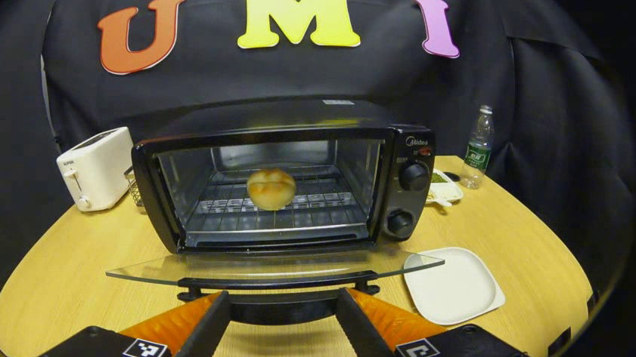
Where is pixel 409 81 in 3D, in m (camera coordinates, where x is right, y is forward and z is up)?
(0.274, 0.618, 0.322)

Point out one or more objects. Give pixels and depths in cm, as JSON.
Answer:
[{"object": "electric oven", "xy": [290, 179], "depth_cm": 32.2}]

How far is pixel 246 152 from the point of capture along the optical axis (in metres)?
0.432

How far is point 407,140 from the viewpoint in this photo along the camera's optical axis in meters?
0.231

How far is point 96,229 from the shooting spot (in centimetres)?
31.3

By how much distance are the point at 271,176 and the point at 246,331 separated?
0.220 metres

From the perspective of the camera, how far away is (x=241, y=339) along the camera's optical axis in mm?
189

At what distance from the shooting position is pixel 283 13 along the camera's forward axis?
1.601 feet

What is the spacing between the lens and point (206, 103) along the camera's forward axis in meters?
0.543

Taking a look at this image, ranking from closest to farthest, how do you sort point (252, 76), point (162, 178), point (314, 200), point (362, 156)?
point (162, 178) < point (362, 156) < point (314, 200) < point (252, 76)

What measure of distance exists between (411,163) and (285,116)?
0.496 ft

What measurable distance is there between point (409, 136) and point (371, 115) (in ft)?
0.240

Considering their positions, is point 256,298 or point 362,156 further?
point 362,156

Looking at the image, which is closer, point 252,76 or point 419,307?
point 419,307

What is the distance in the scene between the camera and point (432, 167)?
0.826 feet

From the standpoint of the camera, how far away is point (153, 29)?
41.7 cm

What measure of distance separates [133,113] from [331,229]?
0.622 metres

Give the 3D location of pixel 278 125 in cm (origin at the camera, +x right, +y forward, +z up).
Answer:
(-3.6, 22.3, 5.8)
